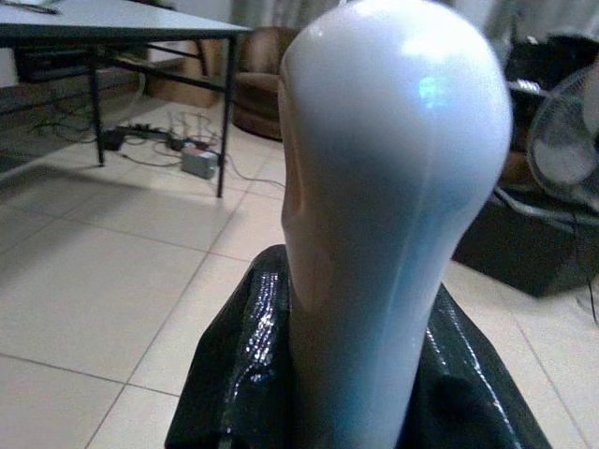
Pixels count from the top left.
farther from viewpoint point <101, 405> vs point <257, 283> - Point <101, 405>.
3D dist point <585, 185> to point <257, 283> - 1367 millimeters.
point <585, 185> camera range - 1127 millimeters.
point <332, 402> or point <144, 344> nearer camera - Point <332, 402>.
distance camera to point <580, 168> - 1105 millimeters.
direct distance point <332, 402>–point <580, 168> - 1340 millimeters.
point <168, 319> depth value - 897 millimeters.
